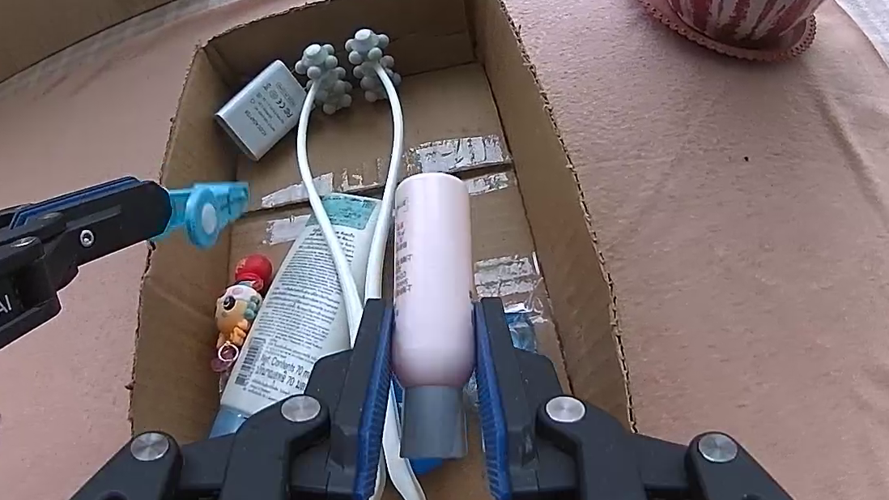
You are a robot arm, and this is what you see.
Input: Judging by the image, how wide do you think the pink bottle is? No need to be exact.
Output: 2 cm.
Input: Please report the distance between the lens and the pink bottle. No need to be exact.
Output: 12 cm.
